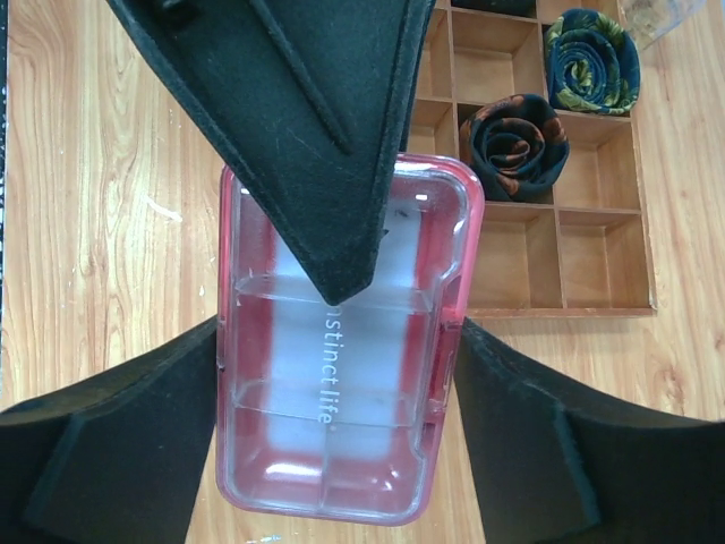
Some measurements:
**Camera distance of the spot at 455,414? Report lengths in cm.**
36.5 cm

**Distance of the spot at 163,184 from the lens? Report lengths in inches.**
13.6 in

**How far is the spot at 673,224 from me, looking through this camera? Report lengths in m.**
0.434 m

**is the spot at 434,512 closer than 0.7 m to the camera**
Yes

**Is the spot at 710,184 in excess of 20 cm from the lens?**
Yes

